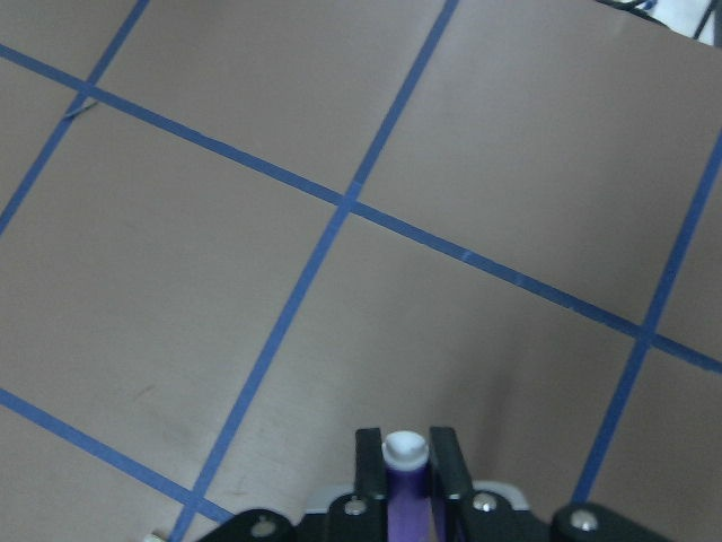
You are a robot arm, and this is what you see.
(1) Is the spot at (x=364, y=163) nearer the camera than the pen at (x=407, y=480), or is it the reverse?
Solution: The pen at (x=407, y=480) is nearer the lens.
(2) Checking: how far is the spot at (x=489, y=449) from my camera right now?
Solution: Close to 36 centimetres.
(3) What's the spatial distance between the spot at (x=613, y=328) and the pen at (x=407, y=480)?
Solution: roughly 30 centimetres
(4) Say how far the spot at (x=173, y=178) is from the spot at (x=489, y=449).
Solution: My estimate is 31 centimetres.
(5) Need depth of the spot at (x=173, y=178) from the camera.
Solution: Roughly 41 centimetres from the viewpoint.
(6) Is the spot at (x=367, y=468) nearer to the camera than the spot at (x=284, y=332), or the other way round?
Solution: The closer one is the spot at (x=367, y=468).
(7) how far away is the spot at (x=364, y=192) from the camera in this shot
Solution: Estimated at 40 centimetres.
